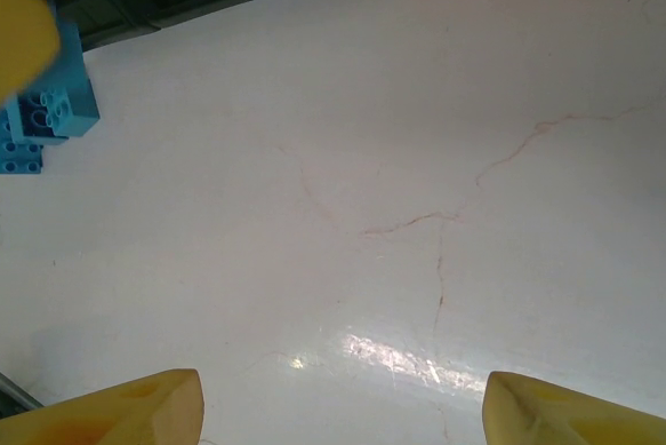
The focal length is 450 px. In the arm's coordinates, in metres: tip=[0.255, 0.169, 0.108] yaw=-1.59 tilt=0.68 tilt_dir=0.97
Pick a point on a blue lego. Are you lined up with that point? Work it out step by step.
Blue lego: pixel (71, 106)
Spot straight below the gripper: (482, 297)
Error right in the image ≈ -0.275 m
Error up in the image ≈ 0.093 m
Image right, in the arm's axes = (cos(yaw), sin(yaw)) = (cos(-1.59), sin(-1.59)) = (-0.019, -1.000)
Image up, in the arm's axes = (-sin(yaw), cos(yaw)) = (1.000, -0.019)
Move = error right · image right + error up · image up = -0.275 · (-0.019, -1.000) + 0.093 · (1.000, -0.019) = (0.098, 0.273) m
New position = tip + move = (0.255, 0.169) + (0.098, 0.273) = (0.353, 0.442) m
Length of the move = √(0.098² + 0.273²) = 0.290 m
Lined up (within 0.02 m)? 0.290 ≥ 0.02, so no
